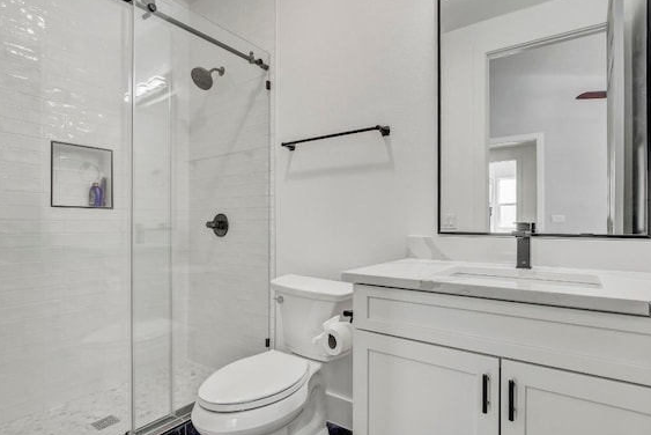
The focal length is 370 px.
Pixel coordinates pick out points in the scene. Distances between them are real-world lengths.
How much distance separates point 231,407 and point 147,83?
4.96 feet

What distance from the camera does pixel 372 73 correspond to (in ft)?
5.81

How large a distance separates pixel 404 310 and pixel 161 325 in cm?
131

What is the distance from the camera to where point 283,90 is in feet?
6.95

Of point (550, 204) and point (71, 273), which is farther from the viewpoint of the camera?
point (71, 273)

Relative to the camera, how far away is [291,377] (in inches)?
55.3

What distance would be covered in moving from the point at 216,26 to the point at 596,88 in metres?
1.82

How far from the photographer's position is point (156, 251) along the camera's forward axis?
1.83m

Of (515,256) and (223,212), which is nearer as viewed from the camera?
(515,256)

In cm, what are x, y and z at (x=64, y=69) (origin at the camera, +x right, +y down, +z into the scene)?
(-141, -80, 203)

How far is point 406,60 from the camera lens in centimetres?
167

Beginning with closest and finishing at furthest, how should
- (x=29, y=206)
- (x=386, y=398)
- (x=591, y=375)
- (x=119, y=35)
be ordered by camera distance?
(x=591, y=375), (x=386, y=398), (x=29, y=206), (x=119, y=35)

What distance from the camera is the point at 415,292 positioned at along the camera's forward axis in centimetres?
111

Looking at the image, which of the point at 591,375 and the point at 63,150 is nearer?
the point at 591,375

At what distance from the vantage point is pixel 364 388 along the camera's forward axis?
1209 millimetres

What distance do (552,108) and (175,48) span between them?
174 centimetres

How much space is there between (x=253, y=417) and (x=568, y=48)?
1.70m

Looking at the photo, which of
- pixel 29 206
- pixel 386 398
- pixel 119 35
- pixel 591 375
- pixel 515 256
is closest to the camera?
pixel 591 375

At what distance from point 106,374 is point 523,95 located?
100 inches

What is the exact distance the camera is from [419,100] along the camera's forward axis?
5.36ft

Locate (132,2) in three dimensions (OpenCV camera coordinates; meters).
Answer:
(-0.90, -0.99, 1.75)

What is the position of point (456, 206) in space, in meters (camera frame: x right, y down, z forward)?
(0.55, -0.05, 1.55)

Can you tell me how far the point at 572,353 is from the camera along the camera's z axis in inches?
34.6
